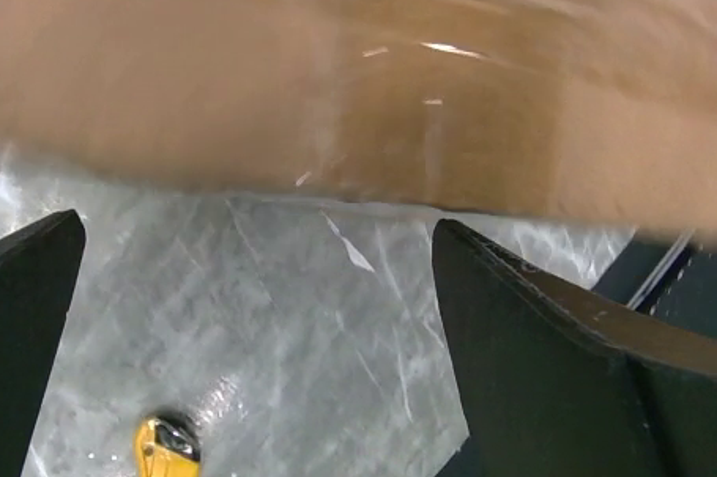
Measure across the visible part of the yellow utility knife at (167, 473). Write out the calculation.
Physical span ~ 2.7 cm
Opposite edges: (139, 473), (197, 473)
Span in pixels = 197 - 139 = 58 px
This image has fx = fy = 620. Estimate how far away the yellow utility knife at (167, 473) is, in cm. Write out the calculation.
Depth = focal length * physical span / span in pixels = 620 * 2.7 / 58 = 28.9 cm
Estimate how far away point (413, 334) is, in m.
0.338
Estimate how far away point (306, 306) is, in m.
0.327
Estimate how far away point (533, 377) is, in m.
0.092
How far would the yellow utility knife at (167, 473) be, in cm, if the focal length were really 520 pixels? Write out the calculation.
Depth = focal length * physical span / span in pixels = 520 * 2.7 / 58 = 24.2 cm
